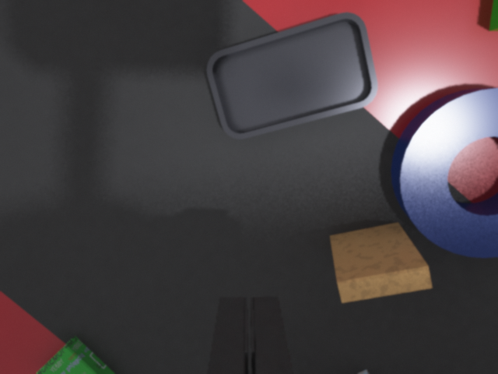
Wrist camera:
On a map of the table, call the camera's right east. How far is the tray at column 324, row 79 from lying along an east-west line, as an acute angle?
approximately 15 degrees
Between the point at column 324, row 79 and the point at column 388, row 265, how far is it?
approximately 82mm
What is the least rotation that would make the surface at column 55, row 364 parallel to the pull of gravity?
approximately 89 degrees
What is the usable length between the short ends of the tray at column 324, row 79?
approximately 63mm
